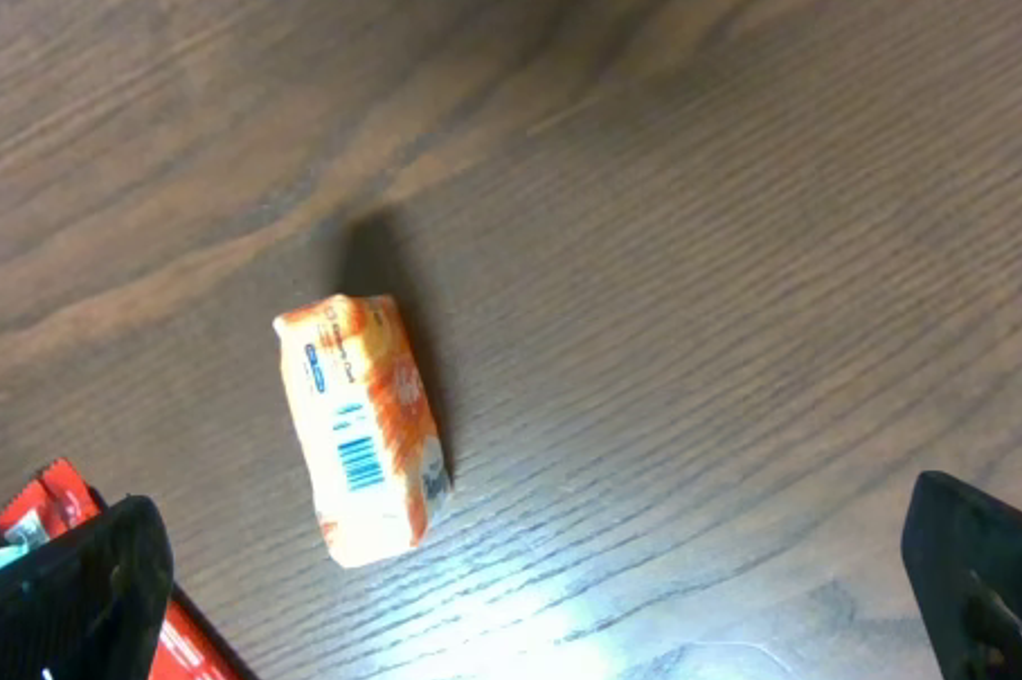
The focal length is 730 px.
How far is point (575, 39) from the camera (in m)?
0.256
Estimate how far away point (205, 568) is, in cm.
26.3
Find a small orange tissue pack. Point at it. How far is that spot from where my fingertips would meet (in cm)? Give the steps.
Where the fingertips would meet: at (518, 551), depth ≈ 9.5 cm
Small orange tissue pack: at (363, 422), depth ≈ 20.5 cm
Forward = object depth - fingertip depth = 20.5 - 9.5 = 11.0 cm
Right of the fingertips ≈ -4.4 cm
Down from the fingertips ≈ 0.4 cm
Total distance = sqrt(forward^2 + right^2 + down^2) = sqrt(11.0^2 + (-4.4)^2 + 0.4^2) = 11.9 cm
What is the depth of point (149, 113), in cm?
26.8
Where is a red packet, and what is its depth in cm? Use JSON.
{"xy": [55, 503], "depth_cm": 26.7}
